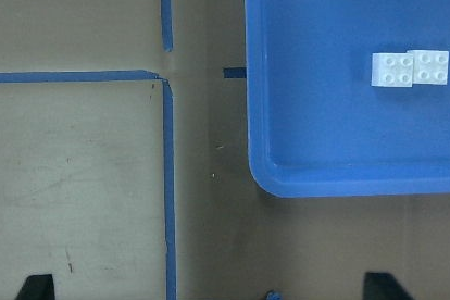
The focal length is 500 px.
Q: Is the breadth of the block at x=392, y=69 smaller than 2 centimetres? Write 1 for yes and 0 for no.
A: 0
